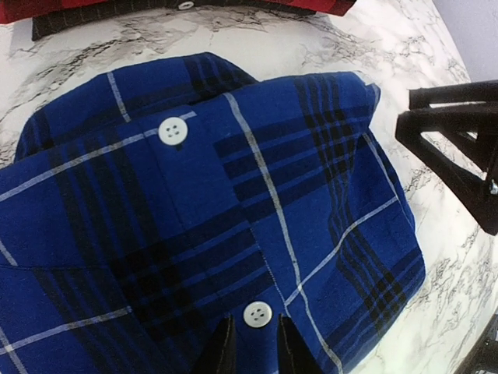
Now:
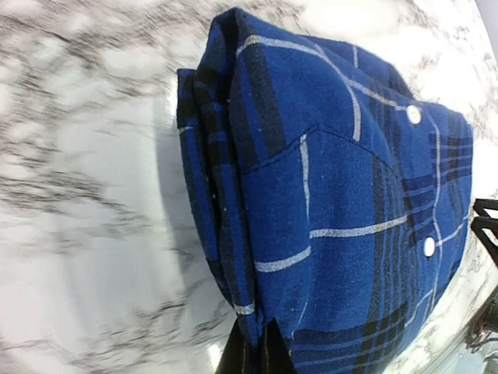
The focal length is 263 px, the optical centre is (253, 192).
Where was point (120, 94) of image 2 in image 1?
out of view
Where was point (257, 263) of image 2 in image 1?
moved
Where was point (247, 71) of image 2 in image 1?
out of view
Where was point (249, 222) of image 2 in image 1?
moved
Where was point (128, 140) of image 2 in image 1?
out of view
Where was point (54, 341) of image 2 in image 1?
out of view
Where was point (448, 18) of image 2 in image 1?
[392, 32]
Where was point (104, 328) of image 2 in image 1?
out of view
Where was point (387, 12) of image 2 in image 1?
[283, 58]
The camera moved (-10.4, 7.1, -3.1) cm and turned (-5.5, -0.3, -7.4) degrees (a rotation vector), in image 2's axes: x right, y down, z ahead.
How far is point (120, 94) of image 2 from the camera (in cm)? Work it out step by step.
Same point in image 1: out of view, so can't triangulate
Depth ≈ 12.7 cm
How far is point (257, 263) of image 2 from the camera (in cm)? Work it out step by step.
Same point in image 1: it moved, so can't triangulate
Depth ≈ 7.7 cm
